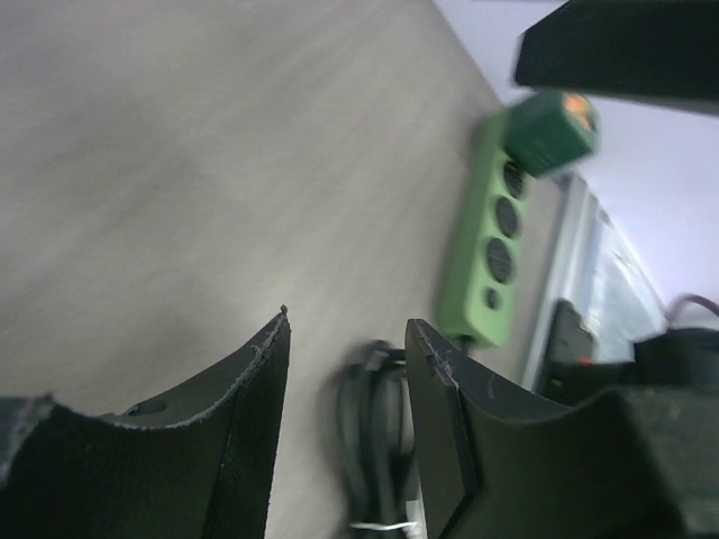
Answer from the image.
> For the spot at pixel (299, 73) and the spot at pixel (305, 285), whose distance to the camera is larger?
the spot at pixel (299, 73)
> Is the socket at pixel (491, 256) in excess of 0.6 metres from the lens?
no
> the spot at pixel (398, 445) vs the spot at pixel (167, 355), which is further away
the spot at pixel (398, 445)
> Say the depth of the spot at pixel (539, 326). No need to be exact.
0.41 metres
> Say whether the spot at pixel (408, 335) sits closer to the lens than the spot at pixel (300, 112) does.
yes
